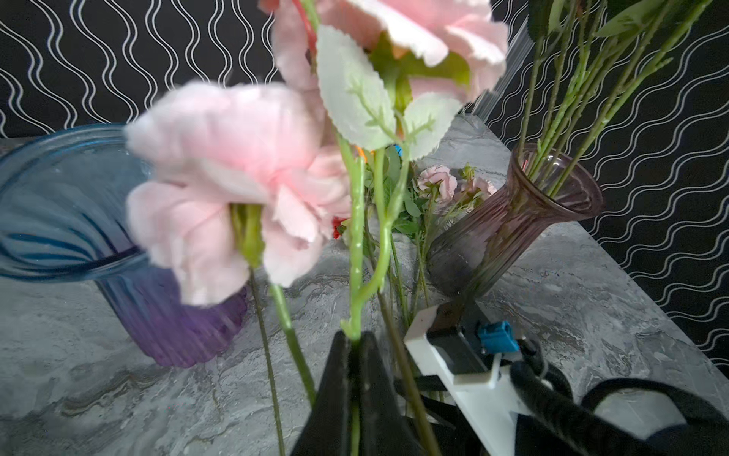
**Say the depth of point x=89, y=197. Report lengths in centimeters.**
around 16.6 cm

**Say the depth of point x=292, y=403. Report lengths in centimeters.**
around 27.9 cm

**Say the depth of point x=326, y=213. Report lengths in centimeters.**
around 8.9 cm

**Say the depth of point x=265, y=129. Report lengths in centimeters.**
around 6.9 cm

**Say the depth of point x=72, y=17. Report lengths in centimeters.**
around 34.5 cm

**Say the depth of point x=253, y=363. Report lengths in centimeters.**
around 29.2 cm

